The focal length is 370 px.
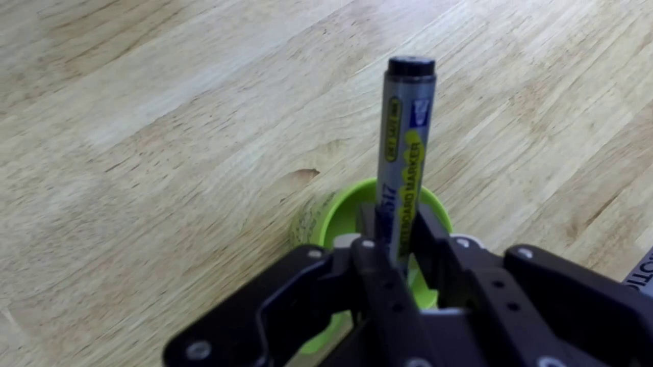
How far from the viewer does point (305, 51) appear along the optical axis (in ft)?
1.01

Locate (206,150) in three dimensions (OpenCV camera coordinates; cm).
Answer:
(-9.1, -2.6, 28.1)

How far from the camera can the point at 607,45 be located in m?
0.40

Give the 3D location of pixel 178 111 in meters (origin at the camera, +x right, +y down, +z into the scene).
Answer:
(-0.111, -0.055, 0.277)

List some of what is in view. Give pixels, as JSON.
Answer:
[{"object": "yellow-green cylindrical mug", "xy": [342, 216]}]

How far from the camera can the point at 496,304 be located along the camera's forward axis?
9.0 cm

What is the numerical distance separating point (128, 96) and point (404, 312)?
0.855ft

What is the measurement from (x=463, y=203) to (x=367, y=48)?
0.16 metres

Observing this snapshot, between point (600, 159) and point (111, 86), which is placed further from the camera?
point (600, 159)

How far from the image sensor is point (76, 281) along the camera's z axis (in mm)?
252

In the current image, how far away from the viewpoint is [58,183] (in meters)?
0.25

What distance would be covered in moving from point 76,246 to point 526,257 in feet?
0.89

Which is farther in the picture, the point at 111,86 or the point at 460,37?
the point at 460,37

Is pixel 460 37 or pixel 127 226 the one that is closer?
pixel 127 226

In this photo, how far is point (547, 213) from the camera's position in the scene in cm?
36.3

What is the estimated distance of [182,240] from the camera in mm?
272

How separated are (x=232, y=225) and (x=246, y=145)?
6.2 cm

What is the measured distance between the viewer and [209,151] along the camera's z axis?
281 mm
